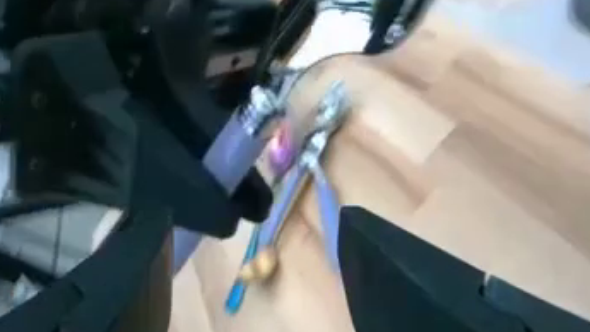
- How long would a straight line from the point at 466,28 to the point at 228,173 be, in inches? A rough figure will do. Write numbers in words.
- fourteen inches
- How long would a straight line from the point at 219,298 to the point at 156,303 be, in inches? A rough figure will do. Write numbers in words.
- eighteen inches
- How long would a straight line from the point at 147,165 to the point at 424,219 be, in inches? A rough figure will do. Write numbers in words.
- eleven inches
- What's the depth to the point at 147,165, in inches? A rough figure will do. Write numbers in words.
- seven inches
- Depth of the point at 156,303 from the viewer, in inches? A rough figure will do. Write numbers in words.
- three inches
- What depth does the camera see the point at 219,298 at, in inches? A rough figure will do. Write numbers in words.
- twenty-one inches
- At what distance from the camera does the point at 466,28 appear, in inches? A rough figure will do. Write numbers in words.
- eighteen inches
